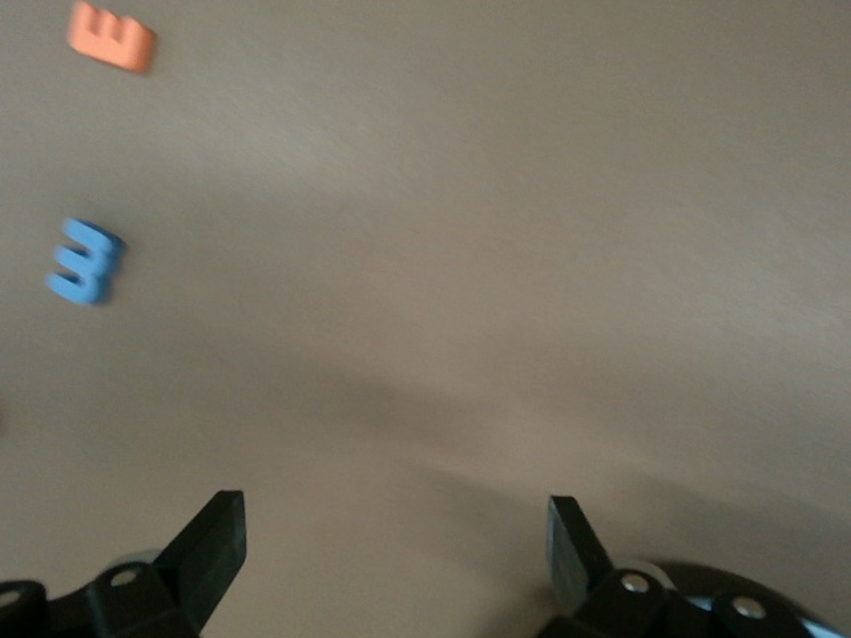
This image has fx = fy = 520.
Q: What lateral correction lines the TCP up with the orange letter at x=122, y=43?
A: 4.9 inches to the left
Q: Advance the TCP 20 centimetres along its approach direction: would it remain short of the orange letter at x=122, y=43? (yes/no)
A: no
